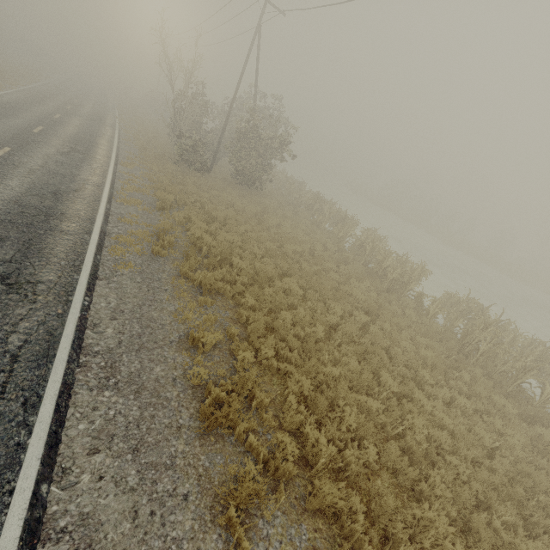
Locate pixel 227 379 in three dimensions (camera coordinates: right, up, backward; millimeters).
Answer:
(-933, -2042, -5379)

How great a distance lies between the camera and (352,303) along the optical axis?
11.2 meters

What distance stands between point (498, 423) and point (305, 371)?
18.4ft

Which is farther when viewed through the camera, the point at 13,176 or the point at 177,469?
the point at 13,176

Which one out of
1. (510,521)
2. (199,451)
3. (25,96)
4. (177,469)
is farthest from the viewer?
(25,96)

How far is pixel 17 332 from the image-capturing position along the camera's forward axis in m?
4.85

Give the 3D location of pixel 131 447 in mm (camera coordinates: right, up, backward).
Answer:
(-2171, -2614, -4172)

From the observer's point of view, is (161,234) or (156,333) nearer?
(156,333)

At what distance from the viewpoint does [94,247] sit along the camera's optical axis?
26.0 ft

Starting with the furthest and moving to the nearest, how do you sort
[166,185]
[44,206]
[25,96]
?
[25,96] > [166,185] > [44,206]

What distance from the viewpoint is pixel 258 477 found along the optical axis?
4.14 meters

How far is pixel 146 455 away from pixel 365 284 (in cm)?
1115

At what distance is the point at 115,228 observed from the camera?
31.3 ft

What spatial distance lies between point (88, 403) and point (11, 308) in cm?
254

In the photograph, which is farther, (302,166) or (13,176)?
(302,166)

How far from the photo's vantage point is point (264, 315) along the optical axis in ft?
28.5

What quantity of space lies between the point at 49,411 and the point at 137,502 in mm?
1851

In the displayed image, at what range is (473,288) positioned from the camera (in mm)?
23141

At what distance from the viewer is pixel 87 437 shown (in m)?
4.05

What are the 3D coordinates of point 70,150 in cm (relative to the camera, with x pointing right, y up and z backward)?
(-1048, 638, -1412)
